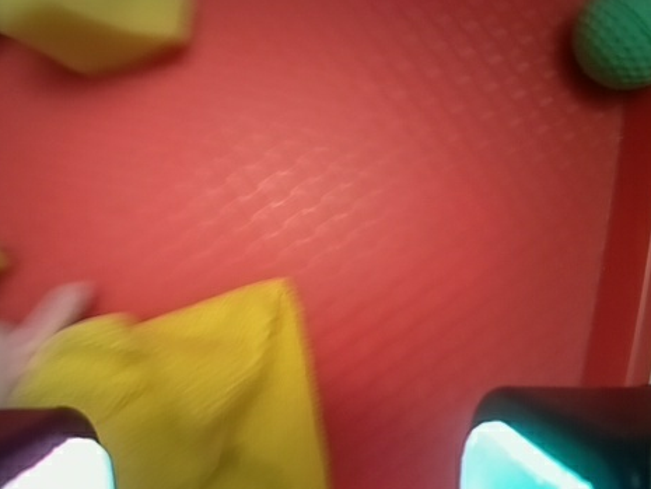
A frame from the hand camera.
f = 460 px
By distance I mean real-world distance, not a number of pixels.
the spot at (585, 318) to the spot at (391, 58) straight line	12.7 cm
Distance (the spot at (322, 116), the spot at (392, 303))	7.5 cm
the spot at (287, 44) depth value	17.8 cm
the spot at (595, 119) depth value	19.5 cm
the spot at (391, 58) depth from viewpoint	18.4 cm
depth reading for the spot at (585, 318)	18.8 cm
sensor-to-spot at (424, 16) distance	18.8 cm
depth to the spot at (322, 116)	17.8 cm
